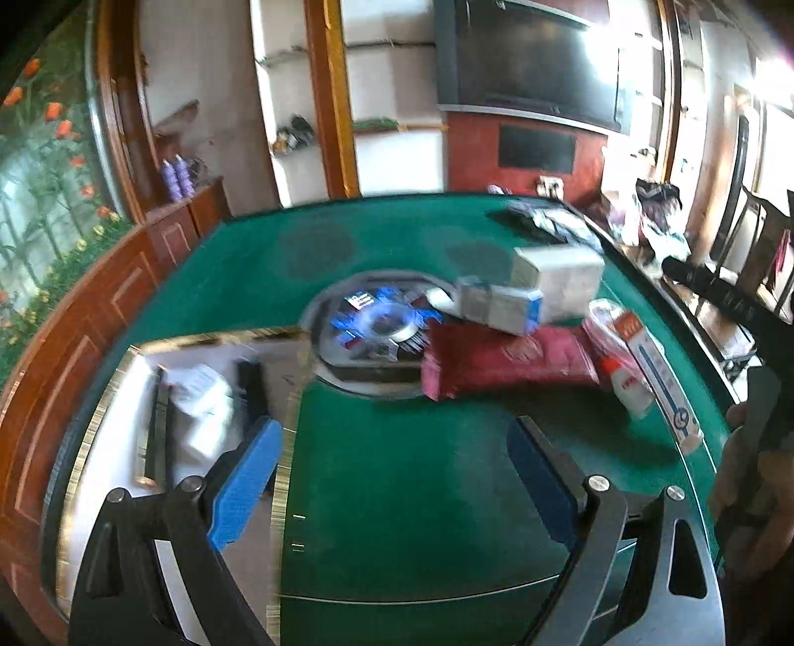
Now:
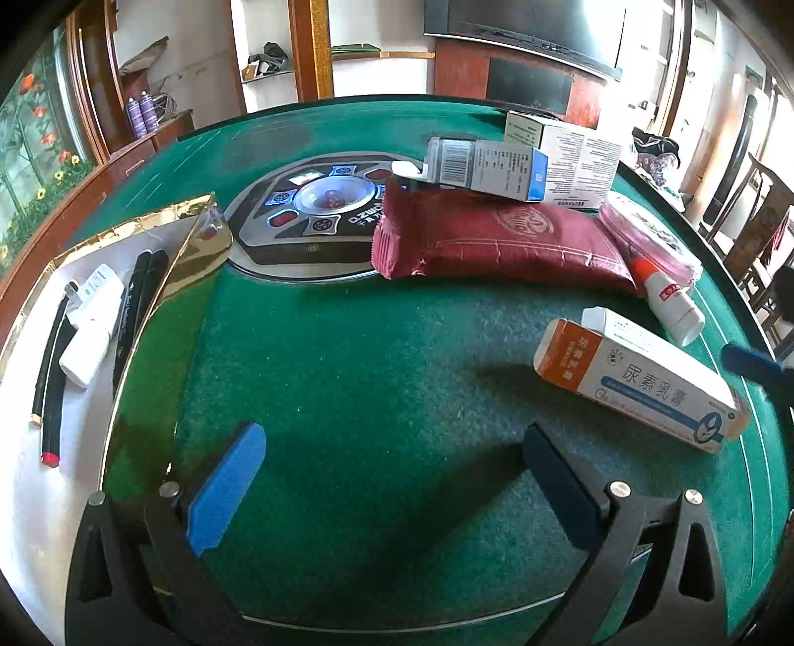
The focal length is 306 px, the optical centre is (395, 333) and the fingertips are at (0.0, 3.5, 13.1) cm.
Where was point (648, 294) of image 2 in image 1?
[613, 386]
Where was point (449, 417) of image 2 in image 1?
[478, 492]
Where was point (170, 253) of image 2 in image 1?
[270, 366]
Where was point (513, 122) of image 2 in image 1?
[517, 265]
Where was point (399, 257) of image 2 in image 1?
[440, 387]
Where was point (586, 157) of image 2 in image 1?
[574, 282]
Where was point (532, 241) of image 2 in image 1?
[526, 368]
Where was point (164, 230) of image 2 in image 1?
[259, 345]
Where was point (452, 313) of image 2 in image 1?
[475, 421]
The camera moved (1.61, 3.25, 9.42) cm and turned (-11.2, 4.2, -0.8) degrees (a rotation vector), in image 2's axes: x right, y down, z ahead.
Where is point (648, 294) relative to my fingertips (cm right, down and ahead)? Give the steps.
Same point in image 1: (613, 386)
Lens distortion: too large to triangulate
Estimated depth ~ 14.6 cm
Right of the camera ~ 16.4 cm
Down from the camera ~ -2.5 cm
Offset = (right, down, depth) - fingertips = (16.4, -2.5, 14.6) - (0.0, 3.5, 13.1) = (16.4, -6.0, 1.5) cm
Would the fingertips close on that exact spot? no
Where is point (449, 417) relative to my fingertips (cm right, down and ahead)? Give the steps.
Same point in image 1: (478, 492)
Lens distortion: too large to triangulate
Estimated depth ~ 11.7 cm
Right of the camera ~ 2.2 cm
Down from the camera ~ 3.3 cm
Offset = (right, down, depth) - fingertips = (2.2, 3.3, 11.7) - (0.0, 3.5, 13.1) = (2.2, -0.2, -1.4) cm
Would the fingertips close on that exact spot? maybe
